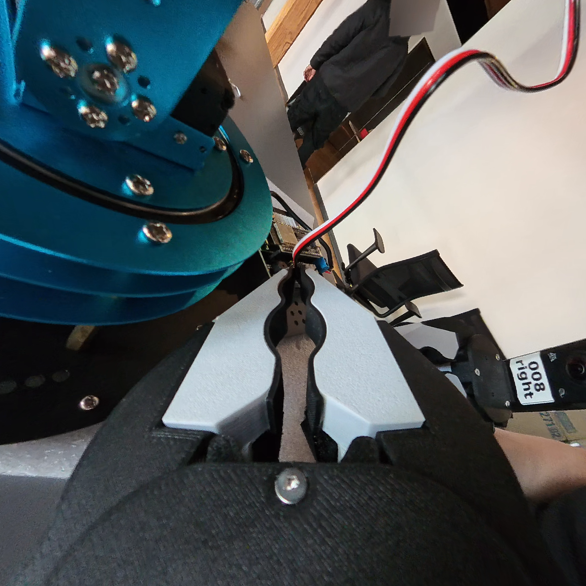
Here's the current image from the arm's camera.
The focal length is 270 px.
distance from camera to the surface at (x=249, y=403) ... 6.9 centimeters
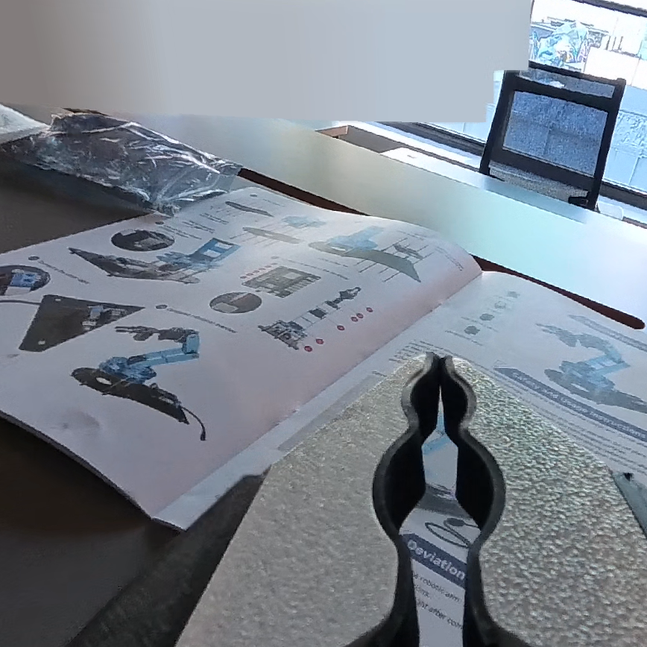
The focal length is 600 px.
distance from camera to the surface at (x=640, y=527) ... 7.4 centimeters
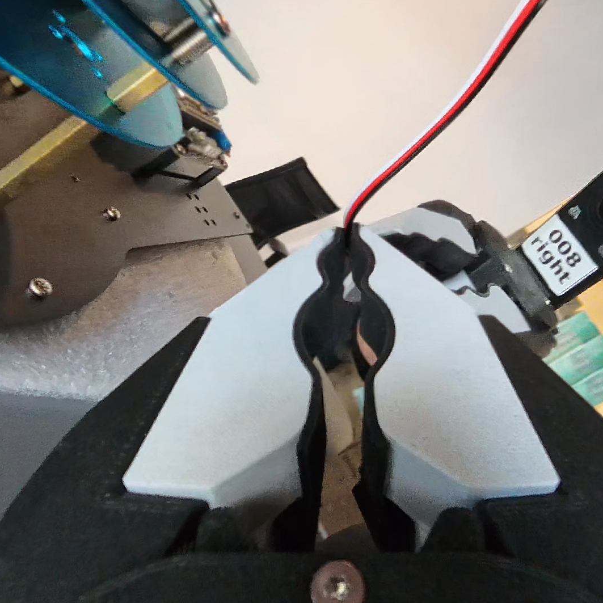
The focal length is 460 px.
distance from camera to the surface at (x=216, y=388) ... 8.3 centimeters
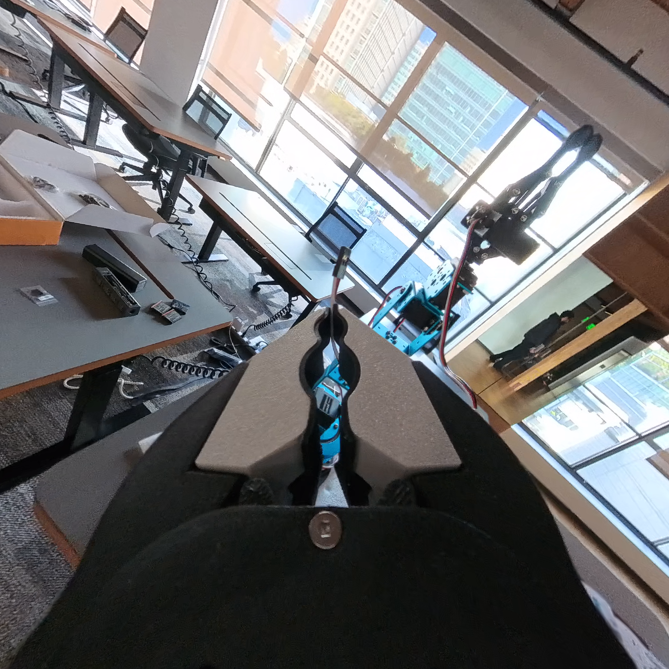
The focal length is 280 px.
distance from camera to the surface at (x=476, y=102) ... 290.1 centimeters
